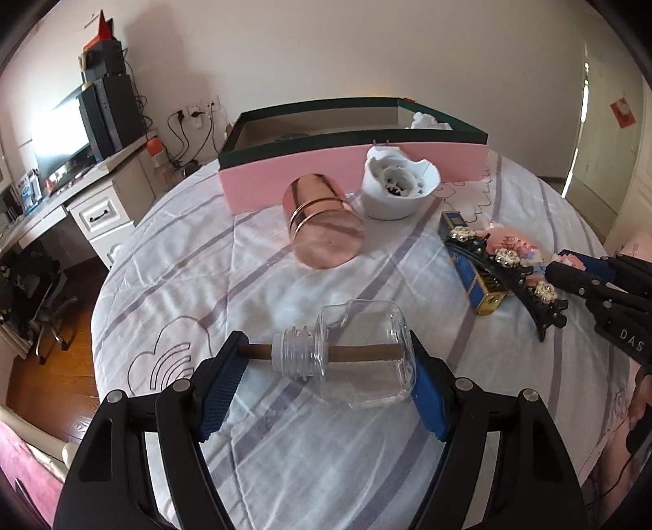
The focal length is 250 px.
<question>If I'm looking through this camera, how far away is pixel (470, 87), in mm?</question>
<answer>1085 mm</answer>
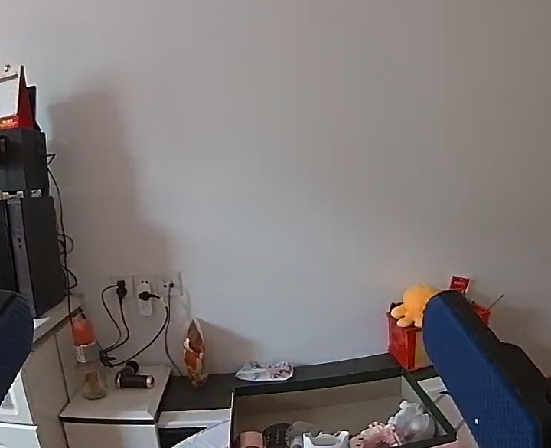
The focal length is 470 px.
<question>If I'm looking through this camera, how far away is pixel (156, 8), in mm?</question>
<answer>1548 mm</answer>
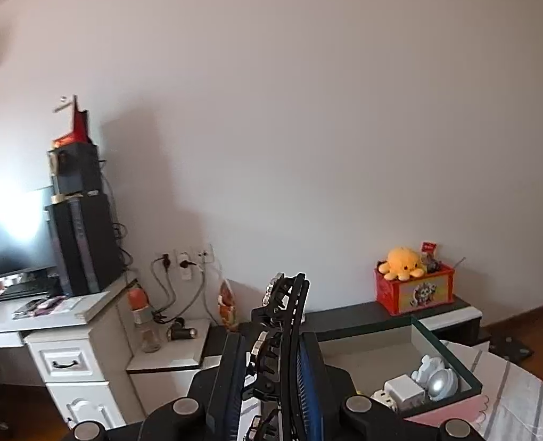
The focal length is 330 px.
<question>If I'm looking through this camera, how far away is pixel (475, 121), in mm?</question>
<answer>1442 mm</answer>
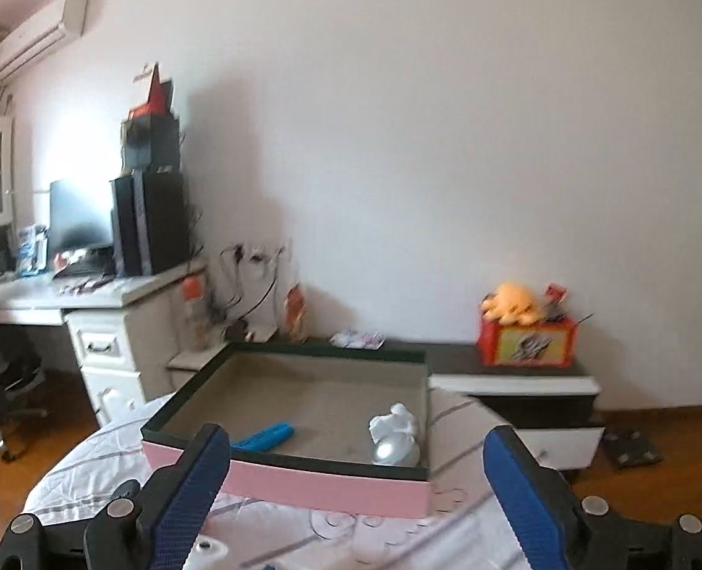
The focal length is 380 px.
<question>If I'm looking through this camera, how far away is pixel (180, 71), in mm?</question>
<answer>1328 mm</answer>
